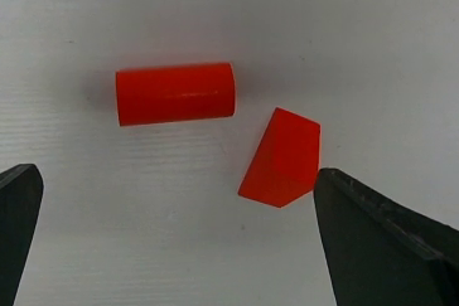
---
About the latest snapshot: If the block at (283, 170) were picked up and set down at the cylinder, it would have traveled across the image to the left.
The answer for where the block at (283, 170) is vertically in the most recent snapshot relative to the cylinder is down.
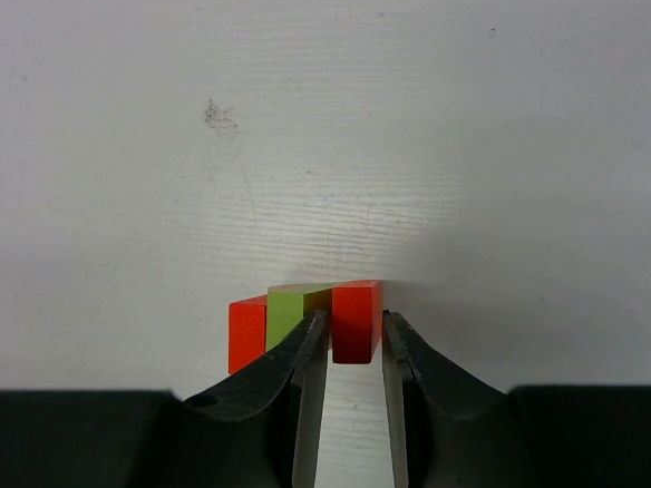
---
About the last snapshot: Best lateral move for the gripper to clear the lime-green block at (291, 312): right.
